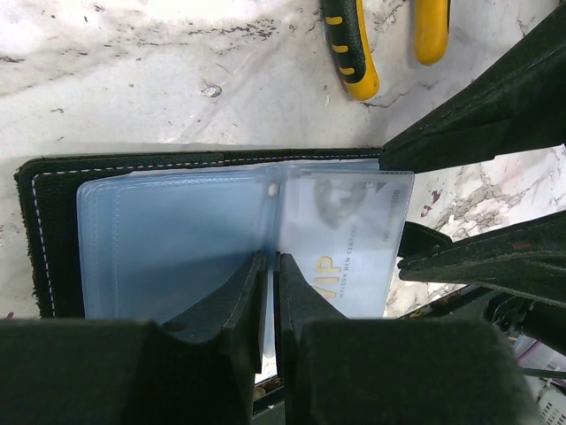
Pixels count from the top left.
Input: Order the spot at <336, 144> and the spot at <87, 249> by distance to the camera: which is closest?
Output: the spot at <87, 249>
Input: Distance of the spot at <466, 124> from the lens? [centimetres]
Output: 12.3 cm
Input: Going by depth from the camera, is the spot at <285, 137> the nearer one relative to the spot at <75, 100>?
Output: no
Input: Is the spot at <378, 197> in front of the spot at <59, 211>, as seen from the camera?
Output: no
